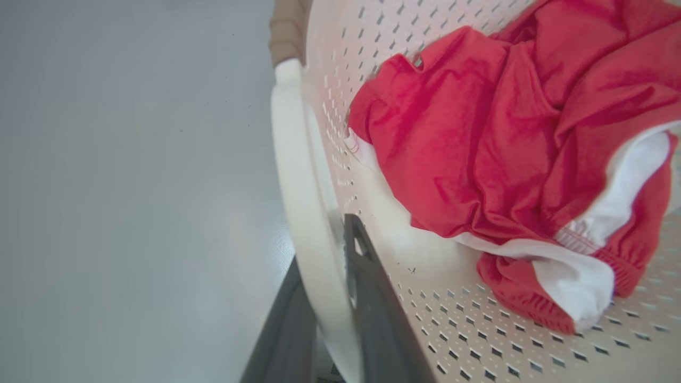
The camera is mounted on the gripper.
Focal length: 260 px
The camera sees the surface at (x=130, y=266) at a depth of 0.395 meters.
In camera coordinates, the surface at (x=93, y=194) has a depth of 0.389 meters.
The image puts the surface at (x=64, y=55) at a depth of 0.379 meters.
Along the camera's viewing axis, the surface at (x=68, y=275) is 0.385 meters out.
The estimated depth of the surface at (x=140, y=194) from the camera is 0.396 meters.
The estimated depth of the surface at (x=64, y=123) from the camera is 0.384 meters.
distance from the surface at (x=64, y=55) to the surface at (x=64, y=123) is roughly 0.105 meters
